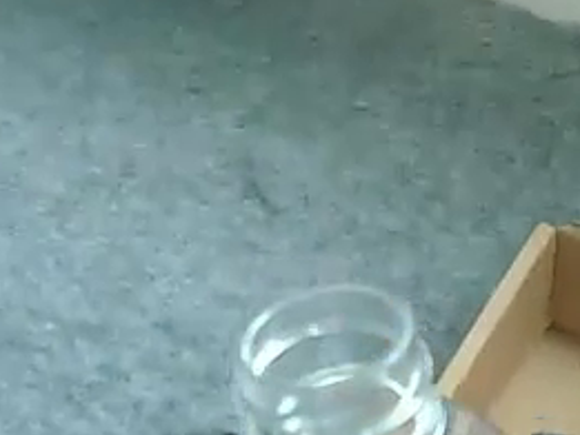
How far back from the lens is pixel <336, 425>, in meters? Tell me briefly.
Pixel <336, 425> appears at a camera distance of 0.107 m.
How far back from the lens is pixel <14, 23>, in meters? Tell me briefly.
Pixel <14, 23> appears at a camera distance of 0.468 m.
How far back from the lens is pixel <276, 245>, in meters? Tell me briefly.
Pixel <276, 245> appears at a camera distance of 0.352 m.
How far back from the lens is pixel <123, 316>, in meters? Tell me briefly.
Pixel <123, 316> appears at a camera distance of 0.327 m.
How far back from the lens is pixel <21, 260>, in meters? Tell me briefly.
Pixel <21, 260> appears at a camera distance of 0.348 m.
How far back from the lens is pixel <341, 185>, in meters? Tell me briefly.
Pixel <341, 185> appears at a camera distance of 0.378 m.
